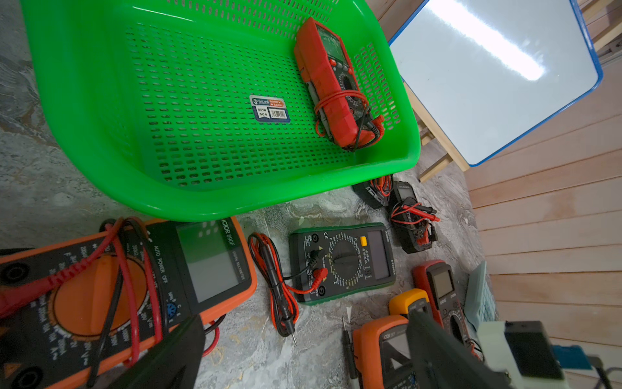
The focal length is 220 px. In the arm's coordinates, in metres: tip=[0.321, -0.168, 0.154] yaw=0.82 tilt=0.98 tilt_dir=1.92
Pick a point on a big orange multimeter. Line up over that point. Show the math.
Big orange multimeter: pixel (100, 295)
Spot straight below the gripper: (237, 307)
Offset right in the picture ~ -0.082 m
Offset up in the picture ~ 0.008 m
Picture right, in the arm's axes = (cos(yaw), sin(yaw)) = (cos(0.82), sin(0.82)) = (0.682, 0.731)
Picture up, in the arm's axes = (-sin(yaw), cos(yaw)) = (-0.731, 0.682)
Move = offset right * picture right + offset up * picture up = -0.082 * (0.682, 0.731) + 0.008 * (-0.731, 0.682) = (-0.062, -0.054) m
Target = tip + move = (0.321, -0.168) + (-0.062, -0.054) = (0.259, -0.222) m
Distance to move = sqrt((-0.062)**2 + (-0.054)**2) = 0.082 m
Lined up already (within 0.02 m)? 0.082 >= 0.02, so no
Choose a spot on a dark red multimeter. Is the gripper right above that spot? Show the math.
Dark red multimeter: pixel (437, 286)
Spot straight below the gripper: (237, 307)
Offset right in the picture ~ 0.333 m
Offset up in the picture ~ 0.015 m
Picture right, in the arm's axes = (cos(yaw), sin(yaw)) = (cos(0.82), sin(0.82)) = (0.682, 0.731)
Picture up, in the arm's axes = (-sin(yaw), cos(yaw)) = (-0.731, 0.682)
Move = offset right * picture right + offset up * picture up = 0.333 * (0.682, 0.731) + 0.015 * (-0.731, 0.682) = (0.216, 0.254) m
Target = tip + move = (0.321, -0.168) + (0.216, 0.254) = (0.537, 0.086) m
Distance to move = sqrt(0.216**2 + 0.254**2) = 0.333 m
Lined up (within 0.02 m)? 0.333 >= 0.02, so no
